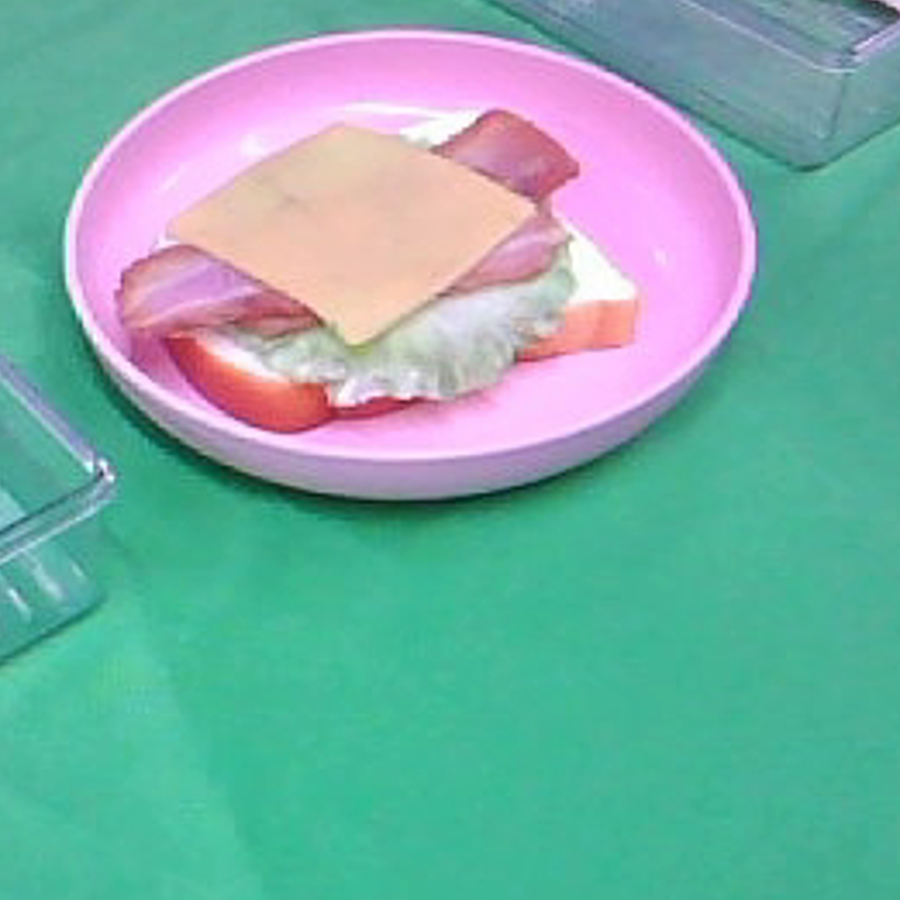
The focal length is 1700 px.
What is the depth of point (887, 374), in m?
0.515
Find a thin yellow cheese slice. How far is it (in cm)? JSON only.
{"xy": [360, 222], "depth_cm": 51.2}
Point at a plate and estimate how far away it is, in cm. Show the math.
Location: (660, 201)
Edge pixels: (67, 265), (753, 265)
Size in pixels = 753 - 67 = 686 px
Real size ≈ 20.6 cm
Depth = focal length · real size / size in pixels = 1700 · 20.6 / 686 = 51.0 cm
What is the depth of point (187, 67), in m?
0.644
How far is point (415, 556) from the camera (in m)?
0.477
